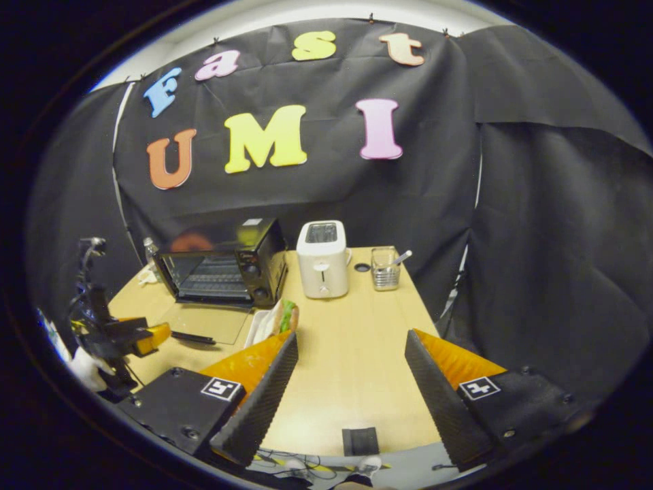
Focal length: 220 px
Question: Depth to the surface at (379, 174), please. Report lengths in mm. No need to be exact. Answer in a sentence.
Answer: Relative to the camera, the surface at (379, 174) sits at a depth of 813mm.

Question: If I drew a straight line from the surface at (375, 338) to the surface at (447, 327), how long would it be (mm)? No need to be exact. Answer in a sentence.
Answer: The surface at (375, 338) and the surface at (447, 327) sit about 931mm from each other.

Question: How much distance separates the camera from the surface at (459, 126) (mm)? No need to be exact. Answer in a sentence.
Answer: The photo places the surface at (459, 126) at a depth of 675mm.

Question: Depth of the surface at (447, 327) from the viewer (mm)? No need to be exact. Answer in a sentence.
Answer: The surface at (447, 327) sits 1066mm from the camera.

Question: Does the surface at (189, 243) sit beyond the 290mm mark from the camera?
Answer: Yes

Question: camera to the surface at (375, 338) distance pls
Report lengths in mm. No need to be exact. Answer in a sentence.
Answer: Judging by eye, the surface at (375, 338) is 435mm from the camera.

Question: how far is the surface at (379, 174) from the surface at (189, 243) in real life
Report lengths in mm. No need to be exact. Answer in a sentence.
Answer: The real-world distance between the surface at (189, 243) and the surface at (379, 174) is approximately 736mm.

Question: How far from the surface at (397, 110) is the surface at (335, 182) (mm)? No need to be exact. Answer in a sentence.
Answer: A straight line from the surface at (335, 182) to the surface at (397, 110) would be 442mm long.

